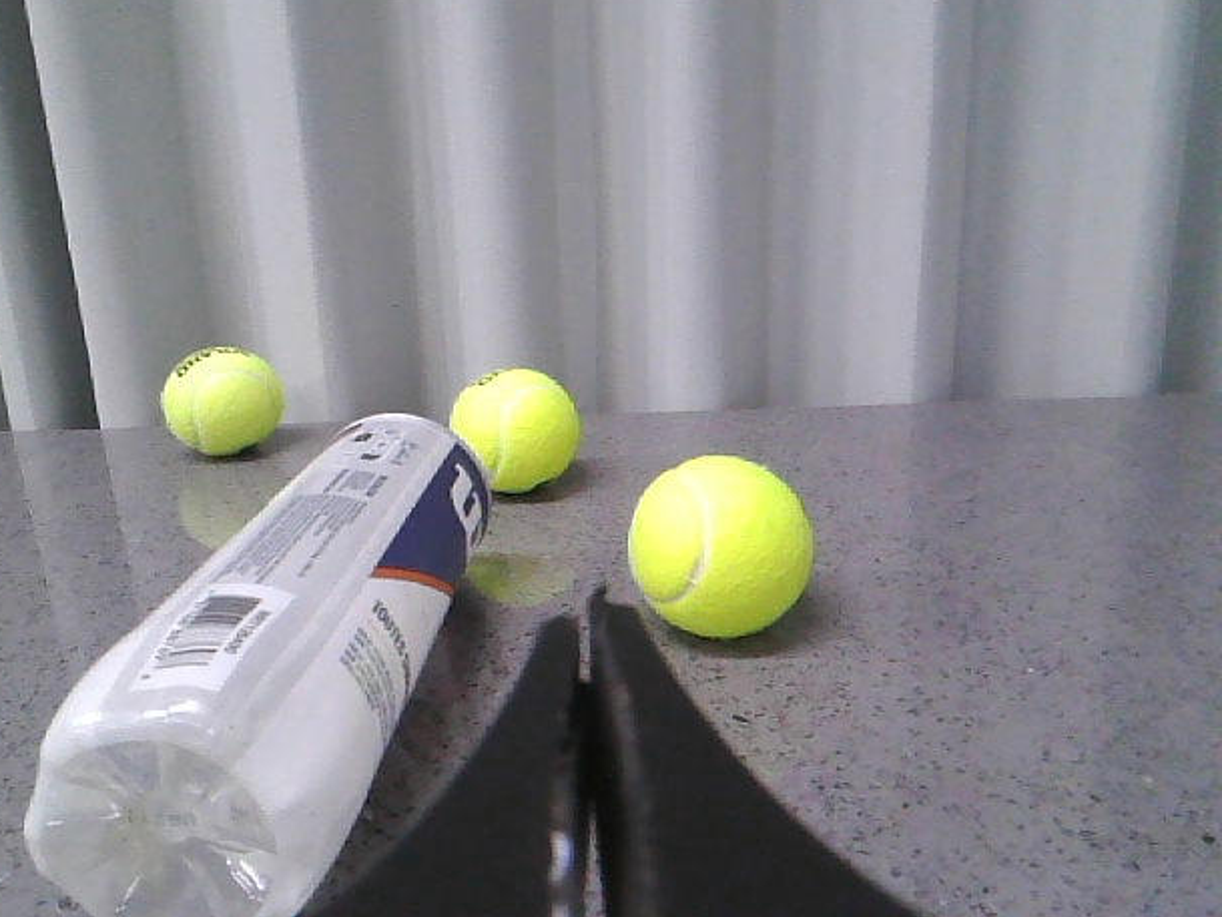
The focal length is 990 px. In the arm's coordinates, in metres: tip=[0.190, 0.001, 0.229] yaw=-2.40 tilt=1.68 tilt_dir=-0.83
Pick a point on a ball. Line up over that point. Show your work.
Ball: pixel (721, 548)
Where the gripper would land: below the image
Error right in the image ≈ 0.042 m
Error up in the image ≈ 0.209 m
Image right, in the arm's axes = (cos(yaw), sin(yaw)) = (cos(-2.40), sin(-2.40)) = (-0.737, -0.675)
Image up, in the arm's axes = (-sin(yaw), cos(yaw)) = (0.675, -0.737)
Move = error right · image right + error up · image up = 0.042 · (-0.737, -0.675) + 0.209 · (0.675, -0.737) = (0.110, -0.182) m
Target = tip + move = (0.190, 0.001) + (0.110, -0.182) = (0.300, -0.181) m
Length of the move = √(0.110² + (-0.182)²) = 0.213 m
Already lined up (within 0.02 m)? 0.213 ≥ 0.02, so no
